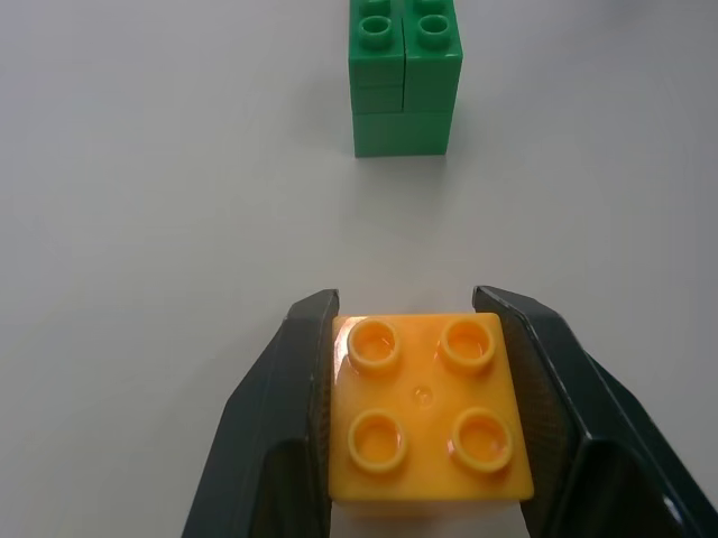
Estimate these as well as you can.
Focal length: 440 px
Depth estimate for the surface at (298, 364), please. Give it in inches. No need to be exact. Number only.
3
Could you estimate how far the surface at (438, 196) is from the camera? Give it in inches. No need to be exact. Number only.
5
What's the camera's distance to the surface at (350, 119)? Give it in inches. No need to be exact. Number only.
6
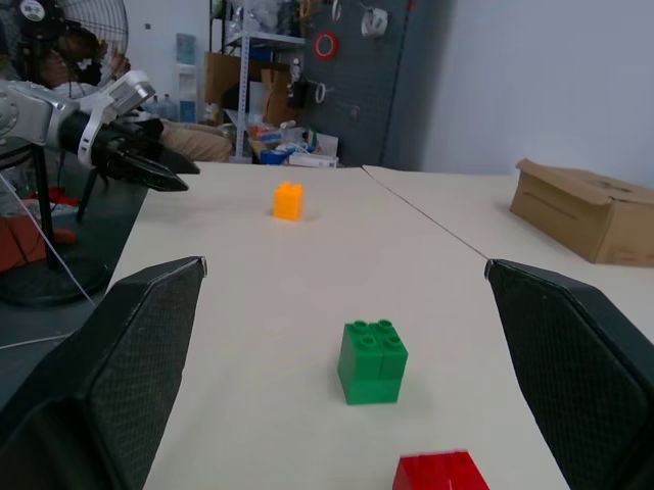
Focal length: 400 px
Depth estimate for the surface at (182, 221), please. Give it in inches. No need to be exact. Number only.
18
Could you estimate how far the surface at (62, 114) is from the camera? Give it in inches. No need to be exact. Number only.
16
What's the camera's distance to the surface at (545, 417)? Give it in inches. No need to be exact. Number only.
3
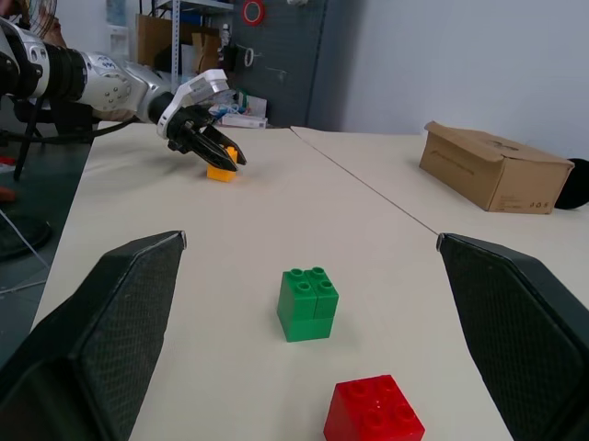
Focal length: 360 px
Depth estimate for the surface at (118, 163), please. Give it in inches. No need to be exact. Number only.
19
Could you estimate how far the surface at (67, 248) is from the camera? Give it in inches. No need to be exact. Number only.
12
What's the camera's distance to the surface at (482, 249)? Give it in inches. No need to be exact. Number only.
3
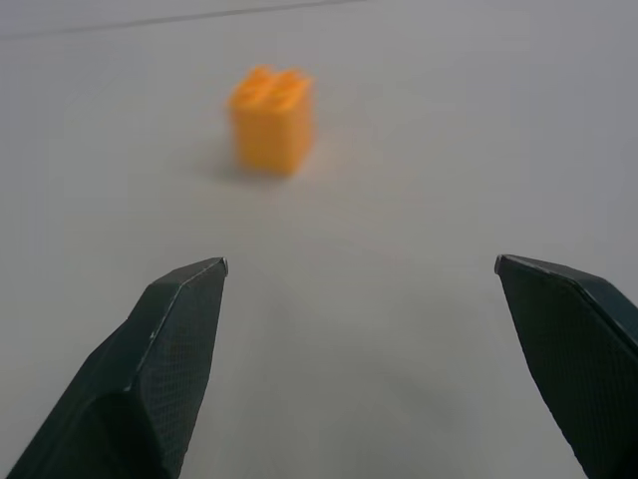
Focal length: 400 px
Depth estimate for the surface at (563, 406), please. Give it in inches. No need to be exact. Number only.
3
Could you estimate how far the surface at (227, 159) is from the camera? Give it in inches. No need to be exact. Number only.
7
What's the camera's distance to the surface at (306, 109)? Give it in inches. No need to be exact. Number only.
7
